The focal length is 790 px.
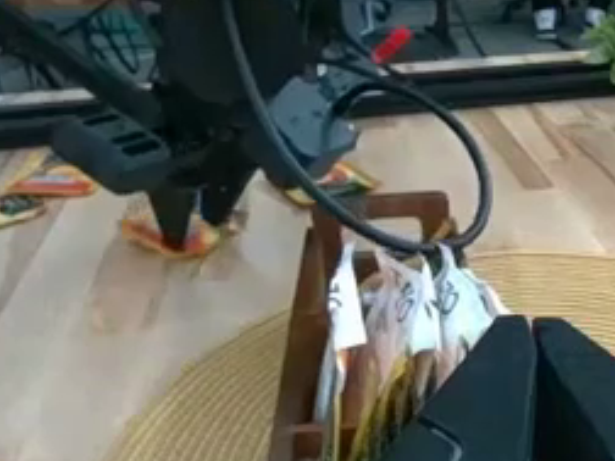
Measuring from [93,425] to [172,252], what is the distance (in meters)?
0.170

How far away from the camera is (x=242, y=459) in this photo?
337 mm

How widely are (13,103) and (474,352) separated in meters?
0.761

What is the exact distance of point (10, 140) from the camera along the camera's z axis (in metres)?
0.757

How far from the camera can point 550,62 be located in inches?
30.66

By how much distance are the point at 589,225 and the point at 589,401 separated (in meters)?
0.450

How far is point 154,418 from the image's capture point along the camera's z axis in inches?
14.65

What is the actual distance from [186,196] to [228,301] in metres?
0.070

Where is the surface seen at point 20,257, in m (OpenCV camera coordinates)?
(-0.176, 0.017, 0.546)

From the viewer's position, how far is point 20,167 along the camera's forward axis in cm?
71.3

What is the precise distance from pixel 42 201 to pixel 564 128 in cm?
42.3

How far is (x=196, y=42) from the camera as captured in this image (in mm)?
360

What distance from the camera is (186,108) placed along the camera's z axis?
442 millimetres

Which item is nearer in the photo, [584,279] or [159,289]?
[584,279]

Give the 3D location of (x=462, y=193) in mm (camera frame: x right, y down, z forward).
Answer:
(113, -27, 565)

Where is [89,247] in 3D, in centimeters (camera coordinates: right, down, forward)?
(-13.6, 1.1, 55.1)

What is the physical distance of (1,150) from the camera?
2.492 ft

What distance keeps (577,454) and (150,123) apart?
0.394m

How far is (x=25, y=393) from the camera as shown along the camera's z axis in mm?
406
